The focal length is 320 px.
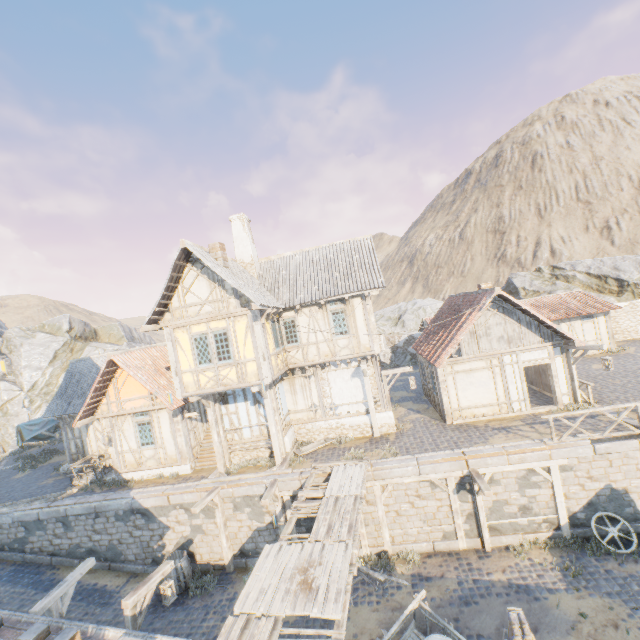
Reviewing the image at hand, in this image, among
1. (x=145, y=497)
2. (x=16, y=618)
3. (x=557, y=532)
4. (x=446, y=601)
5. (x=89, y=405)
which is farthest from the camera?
(x=89, y=405)

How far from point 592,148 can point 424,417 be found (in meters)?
74.8

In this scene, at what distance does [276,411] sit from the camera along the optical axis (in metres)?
14.6

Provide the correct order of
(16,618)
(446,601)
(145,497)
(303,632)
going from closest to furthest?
(303,632) < (16,618) < (446,601) < (145,497)

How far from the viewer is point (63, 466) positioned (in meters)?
18.8

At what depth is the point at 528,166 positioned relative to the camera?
68250 mm

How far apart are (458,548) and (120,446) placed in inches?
620

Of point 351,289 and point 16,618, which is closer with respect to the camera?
point 16,618

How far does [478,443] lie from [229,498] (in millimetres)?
10419

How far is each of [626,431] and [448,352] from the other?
6441mm

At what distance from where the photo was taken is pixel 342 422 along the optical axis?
16016 millimetres

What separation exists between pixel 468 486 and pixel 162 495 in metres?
12.4

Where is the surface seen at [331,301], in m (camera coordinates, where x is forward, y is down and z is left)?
(15.52, -0.90, -0.56)

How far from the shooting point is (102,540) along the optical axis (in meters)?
14.0

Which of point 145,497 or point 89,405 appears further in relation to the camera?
point 89,405

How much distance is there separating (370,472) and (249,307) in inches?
313

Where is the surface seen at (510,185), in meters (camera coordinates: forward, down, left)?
(69.06, -29.03, -41.11)

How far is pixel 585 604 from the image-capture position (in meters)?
9.16

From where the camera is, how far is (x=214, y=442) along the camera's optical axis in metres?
14.4

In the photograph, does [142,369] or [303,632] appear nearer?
[303,632]

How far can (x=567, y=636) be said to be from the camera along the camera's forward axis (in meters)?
8.45

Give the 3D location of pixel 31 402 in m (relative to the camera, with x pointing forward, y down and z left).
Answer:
(34.00, 8.77, 30.65)

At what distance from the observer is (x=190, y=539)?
44.2 ft
